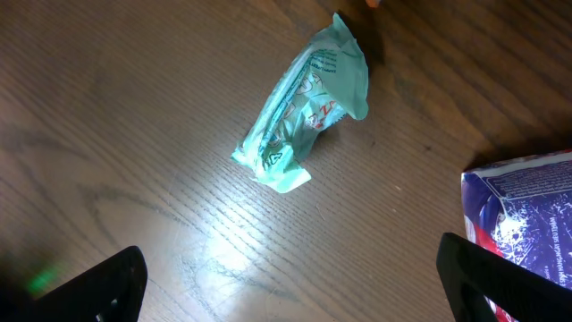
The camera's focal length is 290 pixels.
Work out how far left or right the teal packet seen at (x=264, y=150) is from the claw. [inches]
It comes to 0.5in left.
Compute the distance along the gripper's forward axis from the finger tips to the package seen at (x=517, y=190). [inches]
Looks like 2.7in.
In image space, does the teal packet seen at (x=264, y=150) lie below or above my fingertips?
The teal packet seen at (x=264, y=150) appears above the fingertips in the shot.
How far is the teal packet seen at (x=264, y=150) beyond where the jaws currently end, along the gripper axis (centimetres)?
About 8.9cm, forward only.
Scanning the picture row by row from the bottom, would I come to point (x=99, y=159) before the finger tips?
No.
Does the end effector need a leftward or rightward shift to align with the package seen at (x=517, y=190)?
Looks like right.
